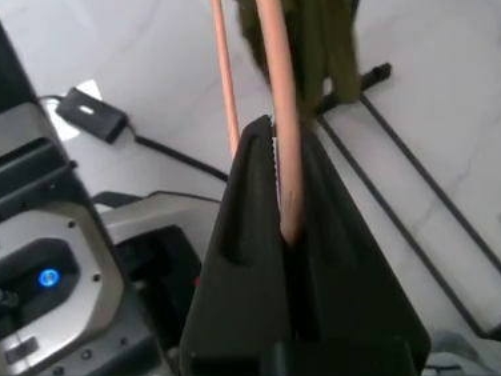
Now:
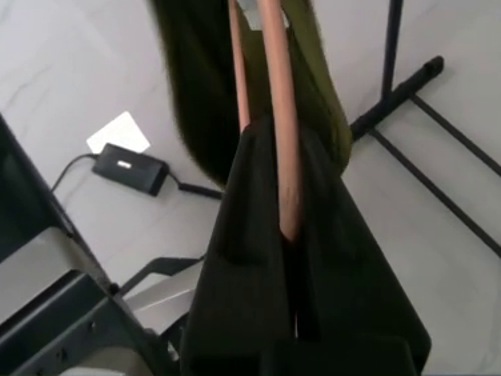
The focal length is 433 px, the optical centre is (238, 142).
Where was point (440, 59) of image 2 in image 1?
[388, 66]
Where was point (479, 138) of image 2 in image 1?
[408, 139]
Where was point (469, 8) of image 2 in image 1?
[422, 27]
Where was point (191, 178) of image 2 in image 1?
[147, 132]
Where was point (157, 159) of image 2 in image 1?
[118, 110]
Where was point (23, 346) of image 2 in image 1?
out of view
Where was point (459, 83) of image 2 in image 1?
[401, 89]
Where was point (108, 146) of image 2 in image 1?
[74, 90]
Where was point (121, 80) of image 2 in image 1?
[96, 34]
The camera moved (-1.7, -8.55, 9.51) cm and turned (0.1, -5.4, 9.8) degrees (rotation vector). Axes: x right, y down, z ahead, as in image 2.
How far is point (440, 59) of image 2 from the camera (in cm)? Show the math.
In image 1: (388, 66)
Lens distortion: small
With the camera's turn undone = (388, 66) rotated by (-0.1, 5.4, -9.8) degrees = (419, 35)
Disparity in y = 35 - 59 = -24 px
Pixels from centre = 35 - 142 = -107 px
Depth = (focal length · move down - pixels from centre · move ahead) / disparity = (433 · (-8.55) - (-107) · 9.51) / (-24) = (-3702.15 - (-1017.57)) / (-24) = -2684.58 / (-24) = 111.9 cm
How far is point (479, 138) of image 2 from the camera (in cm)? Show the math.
In image 1: (408, 139)
Lens distortion: small
With the camera's turn undone = (408, 139) rotated by (-0.1, 5.4, -9.8) degrees = (454, 106)
Disparity in y = 106 - 138 = -32 px
Pixels from centre = 106 - 142 = -36 px
Depth = (focal length · move down - pixels from centre · move ahead) / disparity = (433 · (-8.55) - (-36) · 9.51) / (-32) = (-3702.15 - (-342.36)) / (-32) = -3359.79 / (-32) = 105.0 cm
